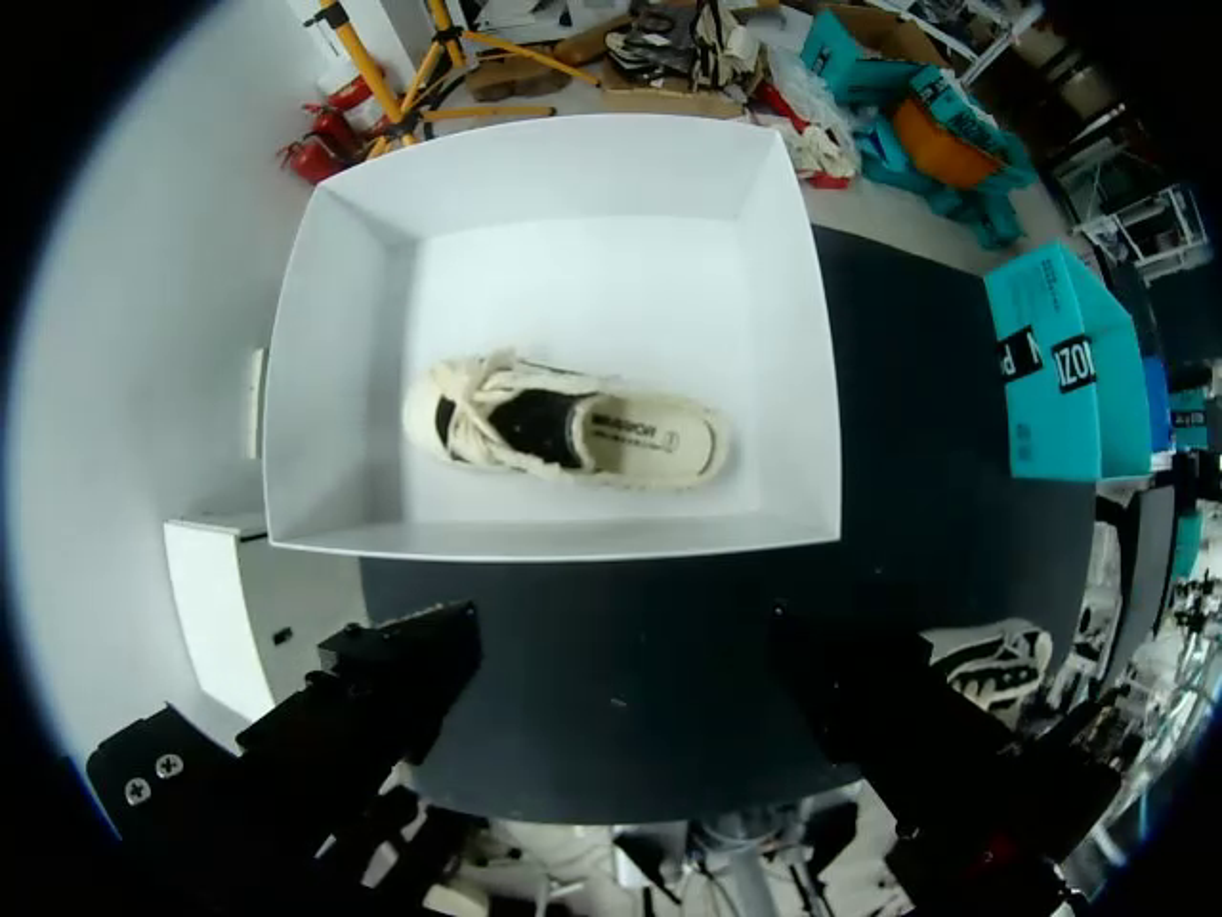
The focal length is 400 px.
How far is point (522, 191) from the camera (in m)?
0.289
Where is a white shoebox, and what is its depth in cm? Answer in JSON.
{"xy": [631, 247], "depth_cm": 33.8}
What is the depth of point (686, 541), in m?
0.234
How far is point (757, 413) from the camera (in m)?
0.336
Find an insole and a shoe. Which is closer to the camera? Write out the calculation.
Insole: pixel (638, 438), depth ≈ 31.7 cm
Shoe: pixel (499, 411), depth ≈ 27.5 cm
Compare the depths: 27.5 < 31.7
Answer: shoe
